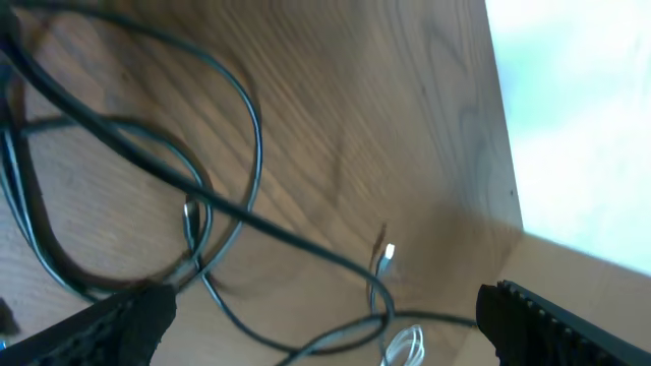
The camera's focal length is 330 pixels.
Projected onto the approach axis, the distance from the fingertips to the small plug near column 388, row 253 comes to 25.7 cm.
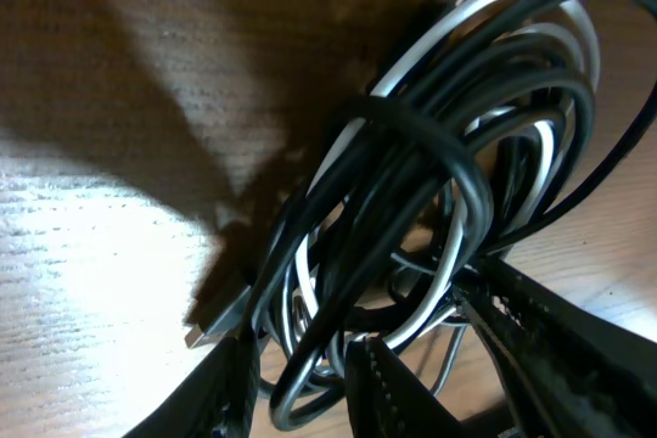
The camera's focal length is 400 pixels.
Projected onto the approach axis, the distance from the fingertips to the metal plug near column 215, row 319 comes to 2.8 cm.
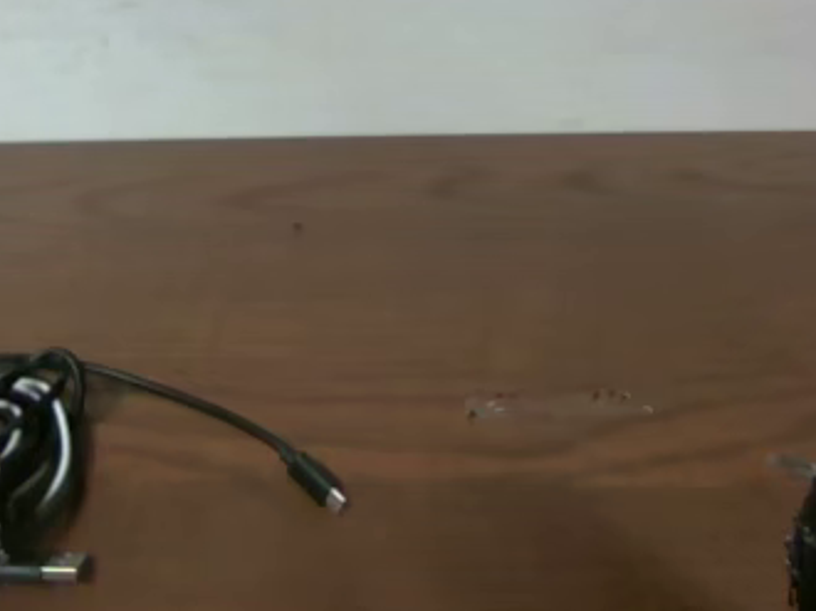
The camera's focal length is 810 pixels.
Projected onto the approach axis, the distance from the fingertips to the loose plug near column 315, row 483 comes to 17.4 cm.
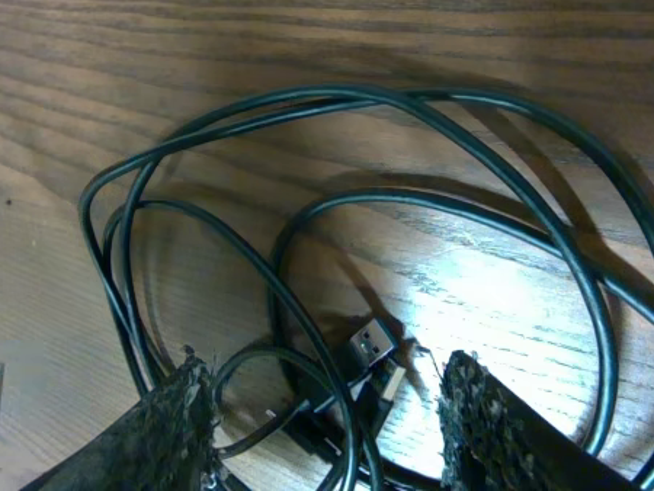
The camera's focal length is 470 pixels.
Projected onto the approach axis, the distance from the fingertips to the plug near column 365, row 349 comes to 6.1 cm.
